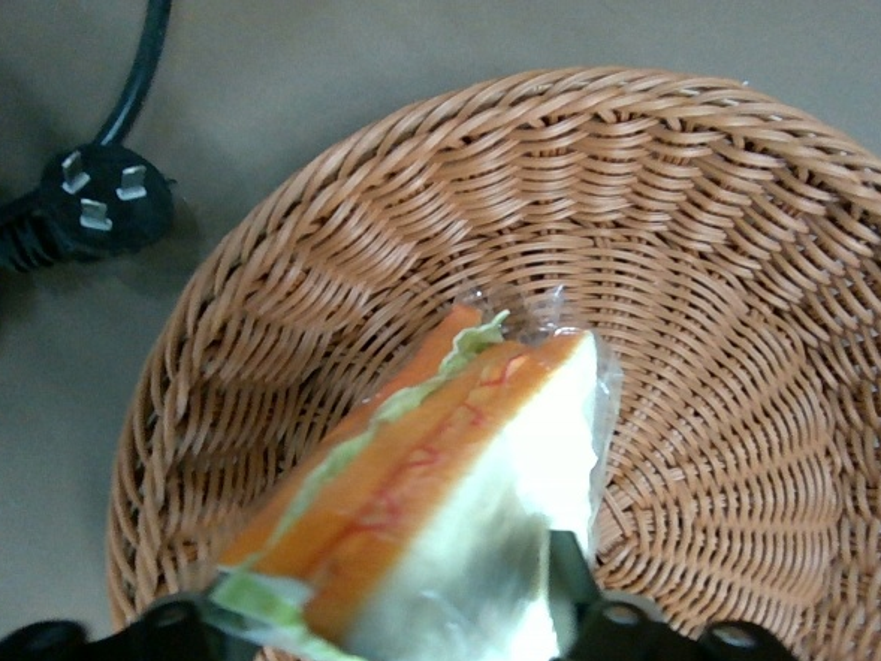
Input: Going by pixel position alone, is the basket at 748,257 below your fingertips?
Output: no
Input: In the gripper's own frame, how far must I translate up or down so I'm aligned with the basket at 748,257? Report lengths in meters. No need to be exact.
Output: 0.08 meters up
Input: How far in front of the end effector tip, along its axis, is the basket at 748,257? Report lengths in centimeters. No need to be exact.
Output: 6 centimeters
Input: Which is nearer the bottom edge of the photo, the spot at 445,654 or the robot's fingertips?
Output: the spot at 445,654
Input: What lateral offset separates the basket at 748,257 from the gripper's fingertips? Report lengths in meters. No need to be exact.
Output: 0.12 meters to the right
